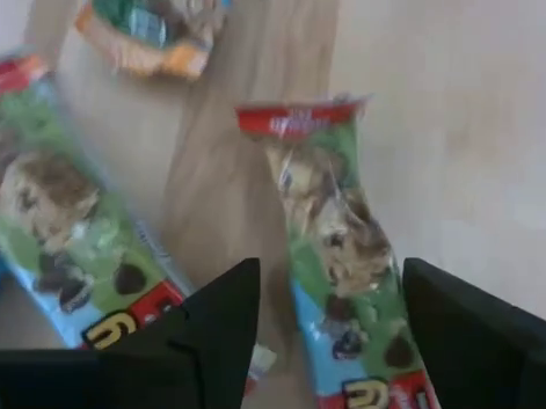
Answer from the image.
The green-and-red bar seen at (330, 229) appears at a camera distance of 9.9 centimetres.
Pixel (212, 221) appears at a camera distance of 11.9 centimetres.
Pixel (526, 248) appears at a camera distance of 12.2 centimetres.
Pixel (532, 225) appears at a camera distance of 12.4 centimetres.
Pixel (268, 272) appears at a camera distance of 11.6 centimetres.
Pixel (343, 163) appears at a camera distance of 10.4 centimetres.
